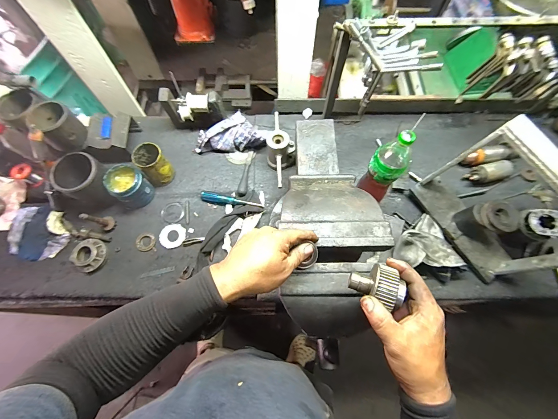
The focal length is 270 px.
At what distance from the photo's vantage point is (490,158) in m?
0.781

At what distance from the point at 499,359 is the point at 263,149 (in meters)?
1.517

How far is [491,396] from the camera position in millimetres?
1295

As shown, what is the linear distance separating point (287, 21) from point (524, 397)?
6.038 ft

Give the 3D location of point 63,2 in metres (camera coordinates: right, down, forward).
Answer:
(-0.542, -0.520, 0.670)

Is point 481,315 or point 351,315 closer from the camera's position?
point 351,315

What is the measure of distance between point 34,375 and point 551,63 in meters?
1.052

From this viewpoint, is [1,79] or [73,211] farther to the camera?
[73,211]

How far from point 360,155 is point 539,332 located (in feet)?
4.025

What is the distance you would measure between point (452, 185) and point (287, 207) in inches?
22.67

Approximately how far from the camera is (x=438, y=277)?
2.311 ft

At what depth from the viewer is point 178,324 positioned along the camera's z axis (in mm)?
346

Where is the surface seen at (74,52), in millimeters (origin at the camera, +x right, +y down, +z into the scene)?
(-615, -471, 801)

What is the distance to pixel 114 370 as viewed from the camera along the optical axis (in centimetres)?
32.3

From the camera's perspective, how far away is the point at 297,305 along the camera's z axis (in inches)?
17.03

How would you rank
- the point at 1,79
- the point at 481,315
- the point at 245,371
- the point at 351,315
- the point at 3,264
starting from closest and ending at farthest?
the point at 245,371, the point at 351,315, the point at 1,79, the point at 3,264, the point at 481,315

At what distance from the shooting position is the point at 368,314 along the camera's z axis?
32.9 cm

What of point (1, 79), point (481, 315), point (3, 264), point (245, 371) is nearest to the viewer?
point (245, 371)

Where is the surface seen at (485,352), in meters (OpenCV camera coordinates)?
(1.028, 0.715, 1.328)

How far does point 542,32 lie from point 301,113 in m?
0.601

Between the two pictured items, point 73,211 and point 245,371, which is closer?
point 245,371

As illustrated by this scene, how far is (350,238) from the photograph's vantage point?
0.457 meters

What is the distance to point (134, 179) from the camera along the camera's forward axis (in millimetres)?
696
